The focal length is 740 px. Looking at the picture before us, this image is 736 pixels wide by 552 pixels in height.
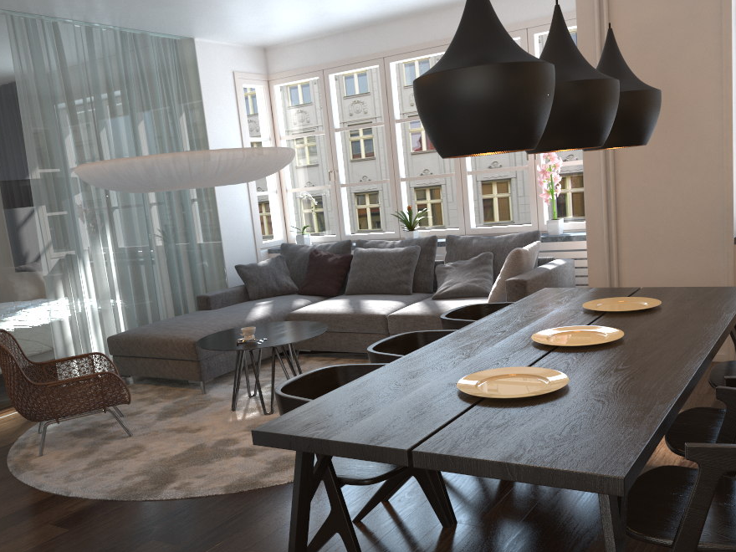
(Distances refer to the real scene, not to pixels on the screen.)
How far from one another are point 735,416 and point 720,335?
674 mm

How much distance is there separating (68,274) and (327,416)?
4089 millimetres

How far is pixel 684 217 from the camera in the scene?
187 inches

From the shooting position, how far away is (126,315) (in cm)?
612

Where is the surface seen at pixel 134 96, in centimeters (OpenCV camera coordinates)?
(-192, -147, 625)

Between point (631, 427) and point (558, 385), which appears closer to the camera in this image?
point (631, 427)

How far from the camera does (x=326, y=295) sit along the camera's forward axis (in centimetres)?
648

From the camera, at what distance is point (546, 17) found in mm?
6000

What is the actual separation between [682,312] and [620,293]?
609 millimetres

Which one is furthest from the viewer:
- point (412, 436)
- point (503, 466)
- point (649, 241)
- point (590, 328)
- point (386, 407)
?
point (649, 241)

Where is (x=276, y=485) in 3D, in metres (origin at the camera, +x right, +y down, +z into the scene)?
(-0.43, 0.99, 3.47)

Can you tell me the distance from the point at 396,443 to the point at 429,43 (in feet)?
17.4

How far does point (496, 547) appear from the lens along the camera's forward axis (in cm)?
266

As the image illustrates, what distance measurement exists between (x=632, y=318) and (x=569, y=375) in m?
0.93

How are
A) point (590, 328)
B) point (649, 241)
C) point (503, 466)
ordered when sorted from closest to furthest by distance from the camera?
1. point (503, 466)
2. point (590, 328)
3. point (649, 241)

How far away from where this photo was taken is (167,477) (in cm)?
371

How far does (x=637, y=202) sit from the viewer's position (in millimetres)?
4910

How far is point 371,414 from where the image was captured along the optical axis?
2.20m

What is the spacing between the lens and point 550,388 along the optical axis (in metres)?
2.24

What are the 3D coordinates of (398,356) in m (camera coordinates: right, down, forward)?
(0.12, 0.33, 2.96)

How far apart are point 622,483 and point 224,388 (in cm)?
410

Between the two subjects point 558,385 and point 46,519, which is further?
point 46,519

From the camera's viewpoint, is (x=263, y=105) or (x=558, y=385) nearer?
(x=558, y=385)
